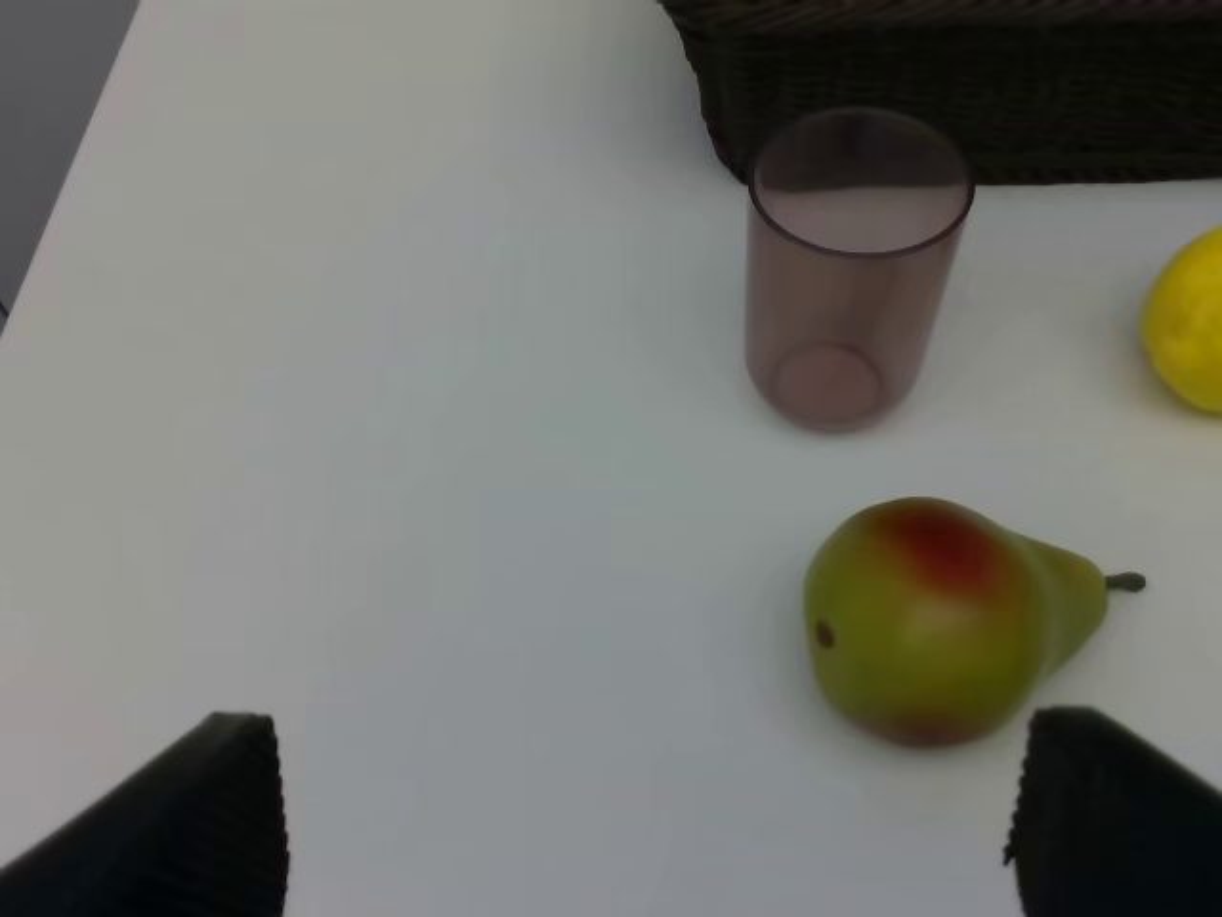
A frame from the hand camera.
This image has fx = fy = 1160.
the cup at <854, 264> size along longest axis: 4.3 inches
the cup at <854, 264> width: 2.6 inches
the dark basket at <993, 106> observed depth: 18.0 inches
